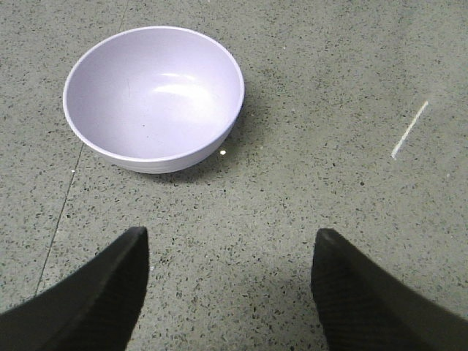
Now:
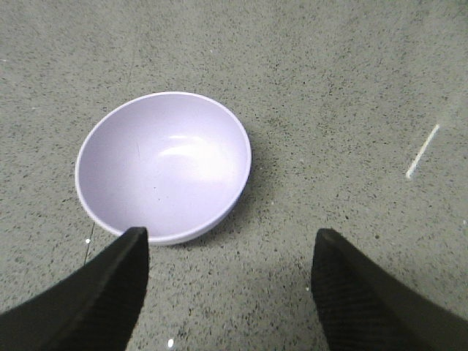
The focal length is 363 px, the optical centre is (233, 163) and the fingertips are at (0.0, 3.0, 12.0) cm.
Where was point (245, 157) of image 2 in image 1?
[238, 100]
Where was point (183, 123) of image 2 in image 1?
[177, 62]
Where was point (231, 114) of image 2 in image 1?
[229, 55]
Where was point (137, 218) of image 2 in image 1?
[124, 152]
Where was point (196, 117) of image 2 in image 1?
[191, 56]
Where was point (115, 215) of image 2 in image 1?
[102, 145]
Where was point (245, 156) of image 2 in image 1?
[238, 99]
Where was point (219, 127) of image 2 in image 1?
[213, 69]
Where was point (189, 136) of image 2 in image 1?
[183, 76]
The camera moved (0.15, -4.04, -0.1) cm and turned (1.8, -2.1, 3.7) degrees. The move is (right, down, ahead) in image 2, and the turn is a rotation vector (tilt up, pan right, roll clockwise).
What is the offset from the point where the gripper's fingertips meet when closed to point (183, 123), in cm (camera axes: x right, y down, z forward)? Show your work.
Same point in image 1: (177, 62)
Lens distortion: small
Corrected for the turn = (177, 62) rotated by (-1.8, 2.1, -3.7) degrees = (185, 78)
Shift in y = 78 - 123 = -45 px
Pixels from centre = 78 - 163 = -85 px
Depth = (focal length * move down - pixels from centre * move ahead) / shift = (363 * (-4.04) - (-85) * (-0.1)) / (-45) = (-1466.52 - 8.5) / (-45) = -1475.02 / (-45) = 32.8 cm
Right of the camera = (x - centre x) * depth / focal length = (183 - 233) * 32.8 / 363 = -4.5 cm
Down from the camera = (y - centre y) * depth / focal length = (123 - 163) * 32.8 / 363 = -3.6 cm
From the fingertips = (right, down, depth) - fingertips = (-4.5, -3.6, 32.8) - (0.0, 3.0, 12.0) = (-4.5, -6.6, 20.8) cm
Would the fingertips close on that exact spot? no
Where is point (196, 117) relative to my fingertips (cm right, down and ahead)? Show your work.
Same point in image 1: (191, 56)
Lens distortion: small
Corrected for the turn = (191, 56) rotated by (-1.8, 2.1, -3.7) degrees = (198, 71)
Shift in y = 71 - 117 = -46 px
Pixels from centre = 71 - 163 = -92 px
Depth = (focal length * move down - pixels from centre * move ahead) / shift = (363 * (-4.04) - (-92) * (-0.1)) / (-46) = (-1466.52 - 9.2) / (-46) = -1475.72 / (-46) = 32.1 cm
Right of the camera = (x - centre x) * depth / focal length = (196 - 233) * 32.1 / 363 = -3.3 cm
Down from the camera = (y - centre y) * depth / focal length = (117 - 163) * 32.1 / 363 = -4.1 cm
From the fingertips = (right, down, depth) - fingertips = (-3.3, -4.1, 32.1) - (0.0, 3.0, 12.0) = (-3.3, -7.1, 20.1) cm
Would the fingertips close on that exact spot? no
